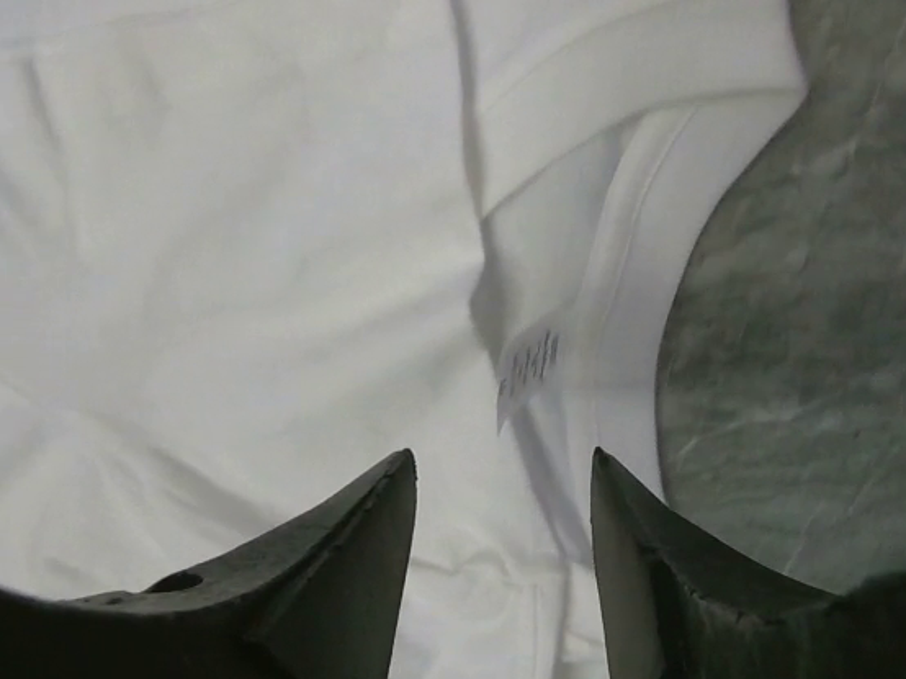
Q1. Would the small sewn label be too far away for the gripper fingertips to reach if they can move at most 2.7 centimetres in a straight line? Write 1 for yes and 0 for no.
A1. 1

Q2. The layered white cloth seen at x=283, y=221 is the goal: which vertical direction on screen gets the small sewn label there?
A2. up

Q3. are your jaws right of the layered white cloth seen at x=283, y=221? Write 1 for yes and 0 for no.
A3. 1

